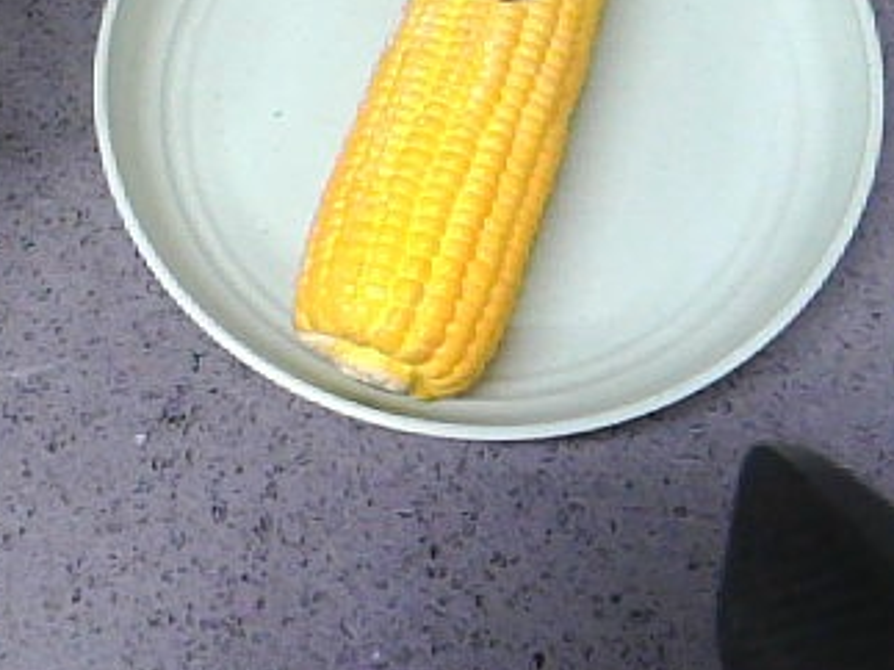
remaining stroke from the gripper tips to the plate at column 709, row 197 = 224 millimeters
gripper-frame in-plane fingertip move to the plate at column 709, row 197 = Right: 102 millimeters and down: 54 millimeters
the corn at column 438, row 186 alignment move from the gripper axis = Right: 30 millimeters and down: 38 millimeters
